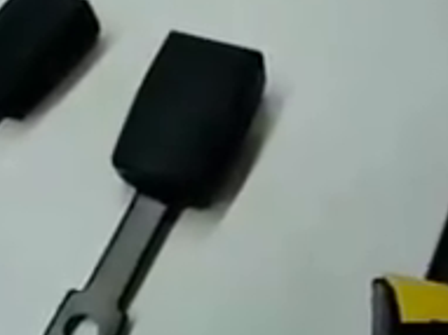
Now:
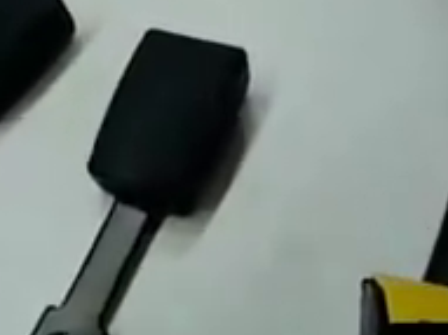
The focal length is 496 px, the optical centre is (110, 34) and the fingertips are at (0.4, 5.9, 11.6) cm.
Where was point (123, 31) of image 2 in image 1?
[146, 33]
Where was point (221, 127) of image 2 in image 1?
[238, 125]
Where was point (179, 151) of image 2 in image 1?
[198, 146]
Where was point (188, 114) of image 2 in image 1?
[207, 112]
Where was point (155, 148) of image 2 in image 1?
[176, 144]
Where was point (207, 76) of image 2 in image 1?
[226, 77]
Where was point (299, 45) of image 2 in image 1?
[314, 50]
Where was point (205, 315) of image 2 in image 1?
[219, 301]
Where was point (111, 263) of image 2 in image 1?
[132, 250]
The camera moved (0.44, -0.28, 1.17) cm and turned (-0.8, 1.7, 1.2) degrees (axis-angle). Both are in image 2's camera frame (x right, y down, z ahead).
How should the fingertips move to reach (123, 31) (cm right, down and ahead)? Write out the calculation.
Same point in image 1: (146, 33)
Lens distortion: small
Without the rotation = (146, 33) rotated by (0.8, -1.7, -1.2) degrees = (131, 25)
Parallax in x = 131 - 123 = 8 px, too small to triangulate
Depth by eye ~ 25.9 cm
Right of the camera = (x - centre x) * depth / focal length = (123 - 110) * 25.9 / 496 = 0.7 cm
Down from the camera = (y - centre y) * depth / focal length = (31 - 34) * 25.9 / 496 = -0.2 cm
From the fingertips = (right, down, depth) - fingertips = (0.7, -0.2, 25.9) - (0.4, 5.9, 11.6) = (0.3, -6.1, 14.3) cm
Would closing now pinch that exact spot? no
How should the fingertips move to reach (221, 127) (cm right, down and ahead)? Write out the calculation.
Same point in image 1: (238, 125)
Lens distortion: small
Without the rotation = (238, 125) rotated by (0.8, -1.7, -1.2) degrees = (224, 115)
Parallax in y = 115 - 127 = -12 px
Pixels from centre = 115 - 34 = 81 px
Depth = (focal length * move down - pixels from centre * move ahead) / parallax = (496 * (-0.28) - 81 * 1.17) / (-12) = (-138.88 - 94.77) / (-12) = -233.65 / (-12) = 19.5 cm
Right of the camera ~ 4.5 cm
Down from the camera ~ 3.8 cm
From the fingertips = (right, down, depth) - fingertips = (4.5, 3.8, 19.5) - (0.4, 5.9, 11.6) = (4.1, -2.1, 7.9) cm
Would closing now pinch that exact spot? no
